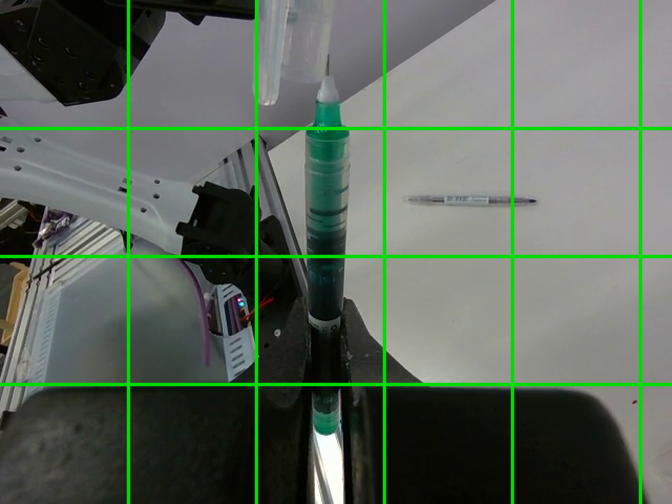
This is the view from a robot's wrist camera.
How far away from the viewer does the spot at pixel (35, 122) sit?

About 61 cm from the camera.

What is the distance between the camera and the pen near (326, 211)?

Close to 9 cm.

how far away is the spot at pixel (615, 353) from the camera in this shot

It's roughly 32 cm from the lens.

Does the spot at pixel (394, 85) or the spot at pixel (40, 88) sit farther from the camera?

The more distant is the spot at pixel (394, 85).

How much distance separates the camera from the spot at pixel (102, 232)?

Looks like 81 cm.

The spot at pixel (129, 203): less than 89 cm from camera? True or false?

true

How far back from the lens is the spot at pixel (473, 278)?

The spot at pixel (473, 278) sits about 40 cm away.

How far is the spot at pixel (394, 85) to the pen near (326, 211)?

~58 cm

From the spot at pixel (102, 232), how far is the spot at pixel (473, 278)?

Just about 73 cm.

